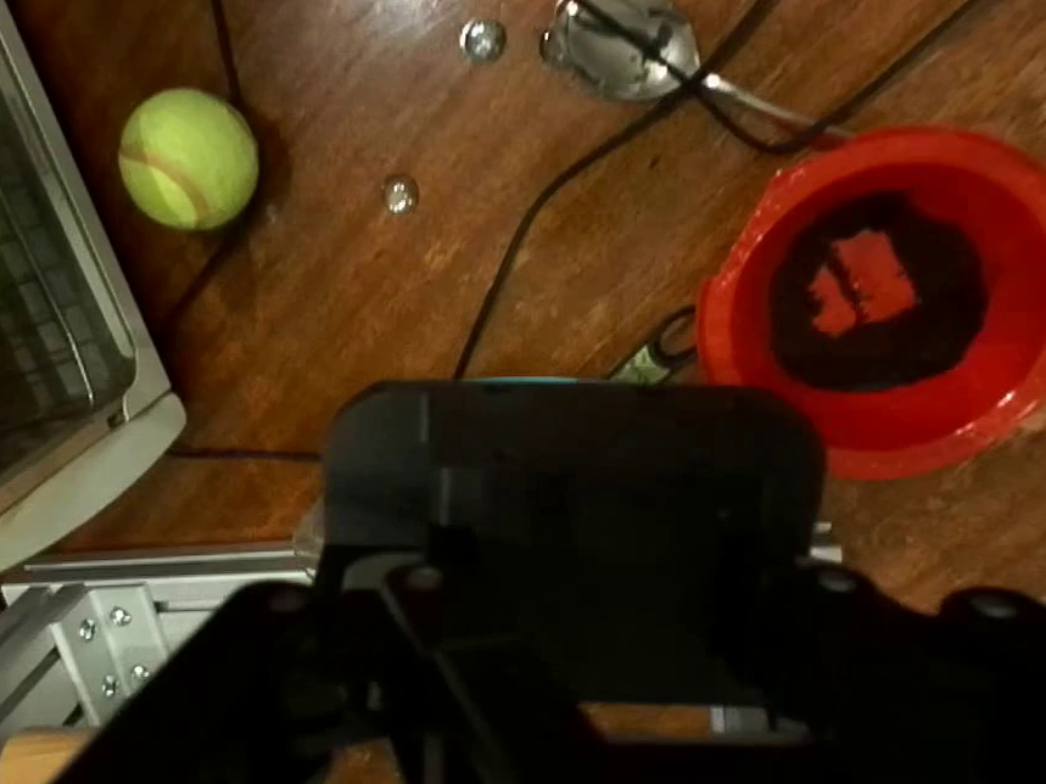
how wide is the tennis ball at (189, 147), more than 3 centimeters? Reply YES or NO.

YES

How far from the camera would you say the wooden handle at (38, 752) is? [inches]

16.3 inches

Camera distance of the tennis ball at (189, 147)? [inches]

15.5 inches

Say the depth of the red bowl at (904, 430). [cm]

39.7 centimeters

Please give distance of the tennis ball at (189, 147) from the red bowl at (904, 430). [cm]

34.0 centimeters

